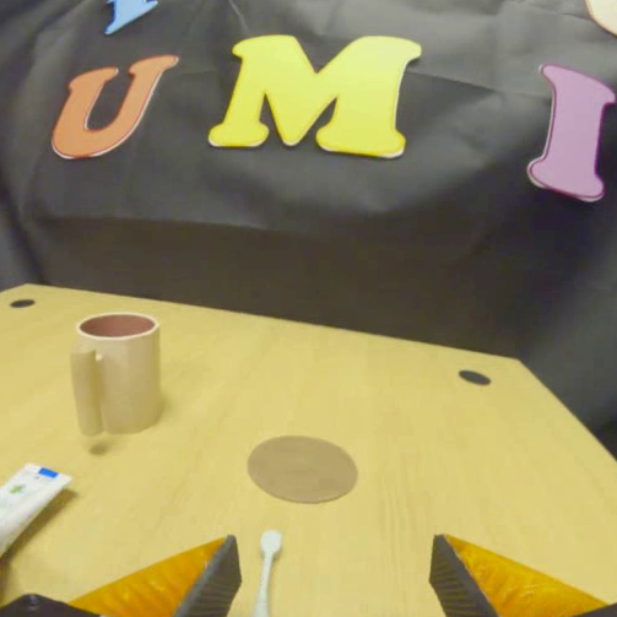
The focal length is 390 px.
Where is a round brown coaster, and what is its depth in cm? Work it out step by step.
Position in the image: (303, 470)
Edge pixels: (248, 469), (356, 469)
Apparent size = 356 − 248 = 108 px
Real size ≈ 9.0 cm
Depth = focal length × real size / apparent size = 390 × 9.0 / 108 = 32.5 cm
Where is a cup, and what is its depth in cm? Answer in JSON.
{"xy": [107, 380], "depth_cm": 27.9}
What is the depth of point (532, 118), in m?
0.489
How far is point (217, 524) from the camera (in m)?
0.237
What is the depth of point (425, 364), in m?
0.618
